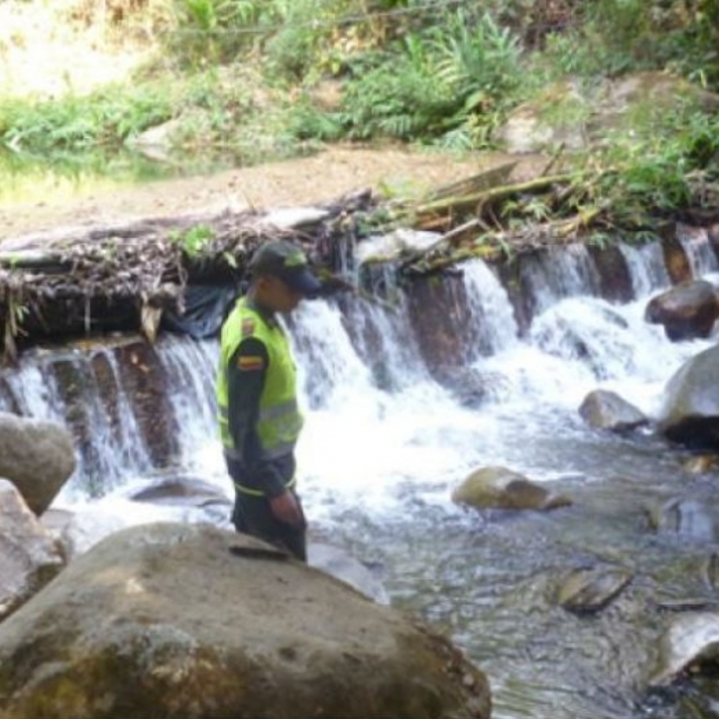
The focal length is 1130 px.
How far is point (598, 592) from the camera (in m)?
5.738
